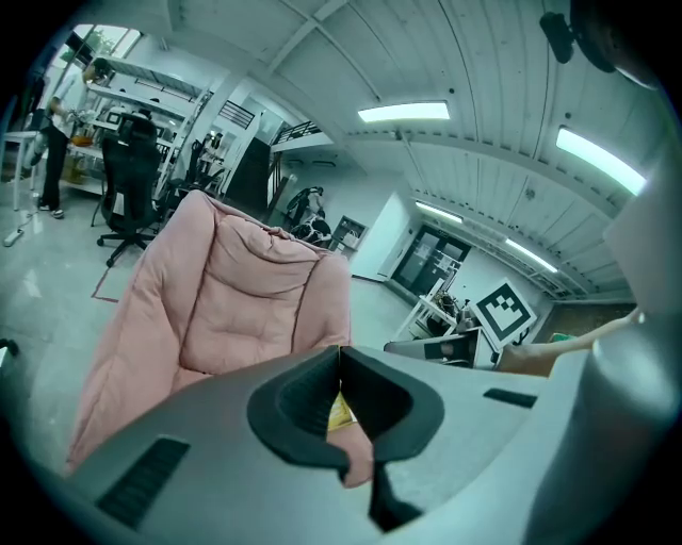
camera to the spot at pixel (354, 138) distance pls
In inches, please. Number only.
106.7
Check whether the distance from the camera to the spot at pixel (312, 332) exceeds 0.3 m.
yes
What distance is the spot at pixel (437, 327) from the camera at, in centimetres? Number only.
229.7
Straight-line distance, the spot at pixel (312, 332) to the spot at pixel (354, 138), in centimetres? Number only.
362.6
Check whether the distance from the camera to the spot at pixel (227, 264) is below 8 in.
no
